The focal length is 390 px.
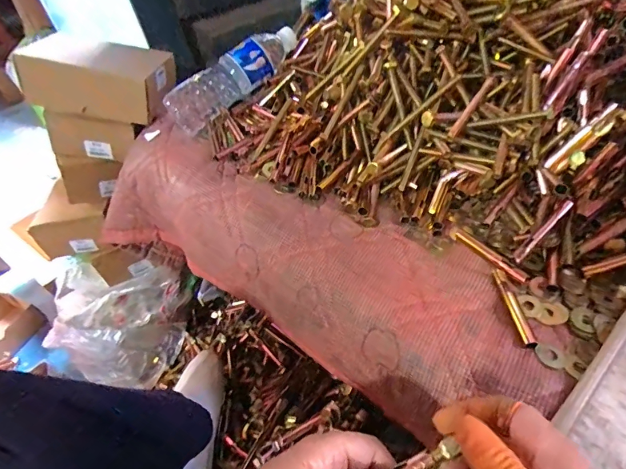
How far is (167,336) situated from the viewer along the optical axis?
79.3 cm

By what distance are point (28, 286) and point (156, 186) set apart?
0.723 meters

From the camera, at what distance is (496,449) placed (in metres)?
0.207

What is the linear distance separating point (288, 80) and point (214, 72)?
0.377 ft

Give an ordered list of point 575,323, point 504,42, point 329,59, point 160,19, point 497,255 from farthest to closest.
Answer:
1. point 160,19
2. point 329,59
3. point 504,42
4. point 497,255
5. point 575,323

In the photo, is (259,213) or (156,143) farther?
(156,143)

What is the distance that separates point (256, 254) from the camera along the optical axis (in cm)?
46.3

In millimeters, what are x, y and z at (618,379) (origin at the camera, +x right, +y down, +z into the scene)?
(233, 111, 289)

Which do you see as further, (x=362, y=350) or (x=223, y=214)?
(x=223, y=214)

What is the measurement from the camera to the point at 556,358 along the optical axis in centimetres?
31.5

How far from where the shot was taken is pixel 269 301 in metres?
0.467

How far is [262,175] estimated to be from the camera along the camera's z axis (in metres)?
0.507

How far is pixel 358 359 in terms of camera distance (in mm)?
386

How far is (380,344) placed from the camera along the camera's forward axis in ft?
1.196

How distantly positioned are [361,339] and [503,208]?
8.73 inches

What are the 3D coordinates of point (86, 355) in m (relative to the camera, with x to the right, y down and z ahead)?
(-0.415, 0.222, 0.751)

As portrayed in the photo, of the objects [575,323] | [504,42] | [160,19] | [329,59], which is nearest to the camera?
[575,323]

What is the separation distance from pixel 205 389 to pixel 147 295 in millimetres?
267

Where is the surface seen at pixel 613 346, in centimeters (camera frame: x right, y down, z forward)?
(24.2, 9.0, 30.5)

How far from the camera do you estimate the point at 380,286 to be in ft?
1.252

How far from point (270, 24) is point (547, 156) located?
0.675 meters

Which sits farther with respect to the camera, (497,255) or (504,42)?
(504,42)

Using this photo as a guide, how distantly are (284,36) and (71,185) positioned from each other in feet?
1.363
